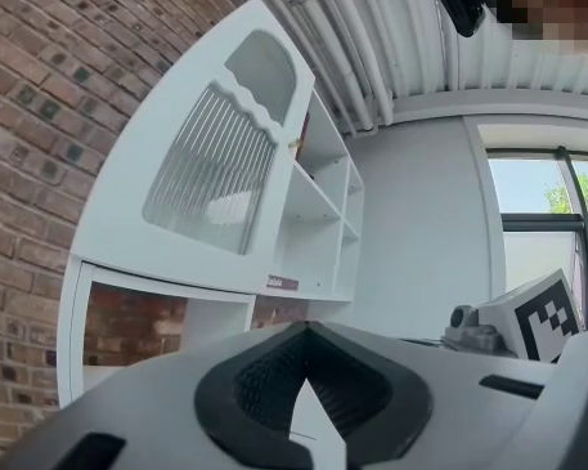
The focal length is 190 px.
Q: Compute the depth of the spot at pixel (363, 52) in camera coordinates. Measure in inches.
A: Around 30.2 in.
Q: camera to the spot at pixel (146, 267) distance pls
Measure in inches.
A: Around 7.9 in.
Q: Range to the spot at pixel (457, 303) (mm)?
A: Around 874 mm.
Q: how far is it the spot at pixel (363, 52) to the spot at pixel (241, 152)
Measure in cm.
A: Around 106.7 cm.
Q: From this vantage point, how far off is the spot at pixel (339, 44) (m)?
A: Around 0.770 m.
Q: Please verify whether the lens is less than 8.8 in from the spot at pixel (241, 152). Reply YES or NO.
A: NO.
